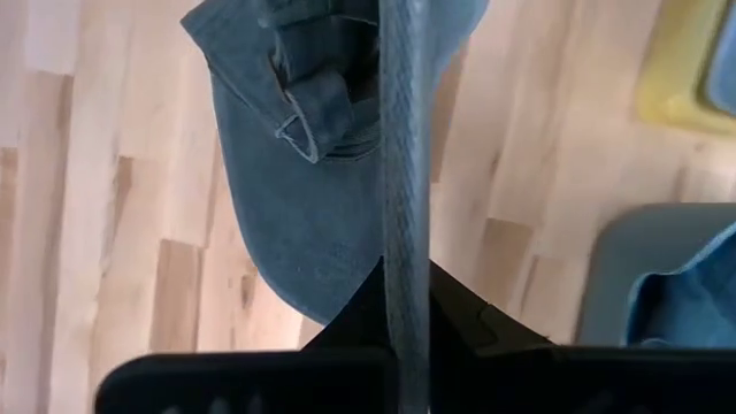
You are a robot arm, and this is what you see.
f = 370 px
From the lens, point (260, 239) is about 17.3 cm away.
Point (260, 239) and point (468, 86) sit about 20.3 cm from each other.
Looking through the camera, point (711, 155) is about 28.5 cm away.
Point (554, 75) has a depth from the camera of 28.4 cm.
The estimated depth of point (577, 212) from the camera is 29.7 cm.
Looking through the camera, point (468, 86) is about 28.9 cm away.
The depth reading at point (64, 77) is 30.4 cm.
